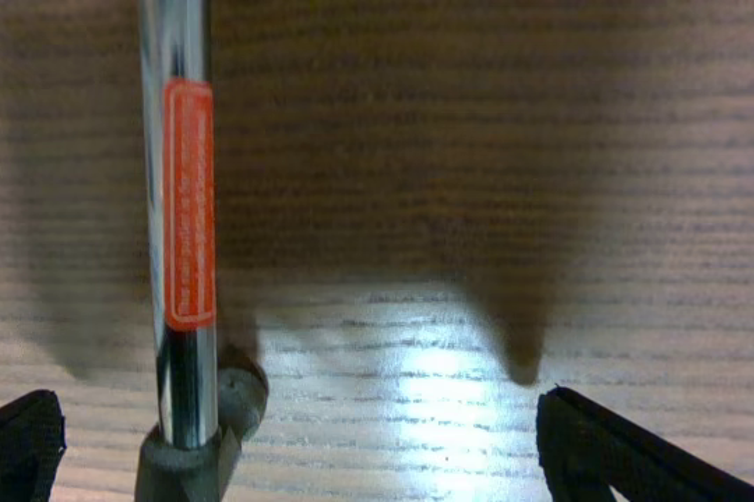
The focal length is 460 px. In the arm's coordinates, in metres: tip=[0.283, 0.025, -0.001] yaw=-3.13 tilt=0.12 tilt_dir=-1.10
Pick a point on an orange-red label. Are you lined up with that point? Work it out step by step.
Orange-red label: at (187, 183)
Spot straight below the gripper: (312, 378)
Error right in the picture ≈ -0.016 m
Error up in the picture ≈ 0.052 m
Picture right, in the arm's axes = (cos(yaw), sin(yaw)) = (cos(-3.13), sin(-3.13)) = (-1.000, -0.012)
Picture up, in the arm's axes = (-sin(yaw), cos(yaw)) = (0.012, -1.000)
Move = error right × picture right + error up × picture up = -0.016 × (-1.000, -0.012) + 0.052 × (0.012, -1.000) = (0.017, -0.052) m
Target = tip + move = (0.283, 0.025) + (0.017, -0.052) = (0.300, -0.027) m
Length of the move = √(0.017² + (-0.052)²) = 0.055 m
Lined up (within 0.02 m)? 0.055 ≥ 0.02, so no
